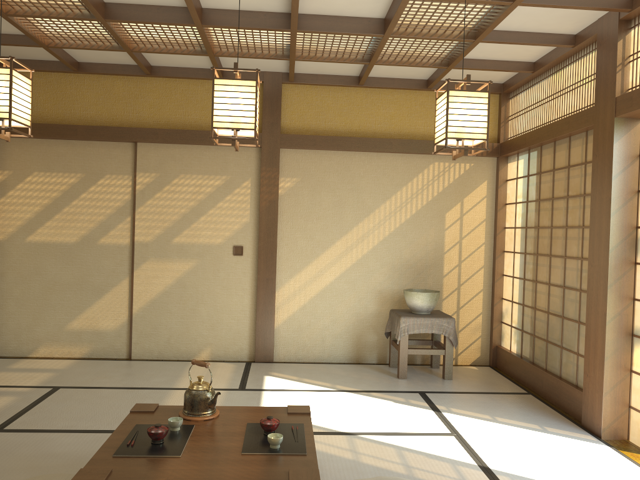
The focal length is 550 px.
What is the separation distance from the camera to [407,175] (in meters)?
5.86

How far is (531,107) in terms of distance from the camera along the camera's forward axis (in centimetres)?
532

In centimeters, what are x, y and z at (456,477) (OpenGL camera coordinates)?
(77, -135, -314)

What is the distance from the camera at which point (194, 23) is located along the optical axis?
4152mm

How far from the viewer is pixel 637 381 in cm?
380

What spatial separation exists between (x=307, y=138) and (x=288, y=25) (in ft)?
5.26

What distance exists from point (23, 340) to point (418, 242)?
4.20 m

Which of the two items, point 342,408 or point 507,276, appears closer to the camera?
point 342,408

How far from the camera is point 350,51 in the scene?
4.85 metres

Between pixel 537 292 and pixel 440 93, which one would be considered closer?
pixel 537 292

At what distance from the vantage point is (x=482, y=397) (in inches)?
186

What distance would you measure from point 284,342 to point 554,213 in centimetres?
292

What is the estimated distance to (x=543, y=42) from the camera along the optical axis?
14.3ft

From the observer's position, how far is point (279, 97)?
5.69 m

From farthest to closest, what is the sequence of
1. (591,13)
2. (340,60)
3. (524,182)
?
(524,182), (340,60), (591,13)

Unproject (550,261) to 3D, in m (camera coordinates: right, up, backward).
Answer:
(2.01, -0.19, -4.84)

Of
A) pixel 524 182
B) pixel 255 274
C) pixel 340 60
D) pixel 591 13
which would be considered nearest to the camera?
pixel 591 13

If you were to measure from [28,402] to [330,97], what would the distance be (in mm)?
3916

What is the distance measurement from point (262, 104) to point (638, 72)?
11.2 ft

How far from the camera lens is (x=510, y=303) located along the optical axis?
5.68 metres

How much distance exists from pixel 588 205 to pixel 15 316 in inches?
215

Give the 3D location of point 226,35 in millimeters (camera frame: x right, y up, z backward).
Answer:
(-767, 1674, -4547)

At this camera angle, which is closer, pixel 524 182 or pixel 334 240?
pixel 524 182
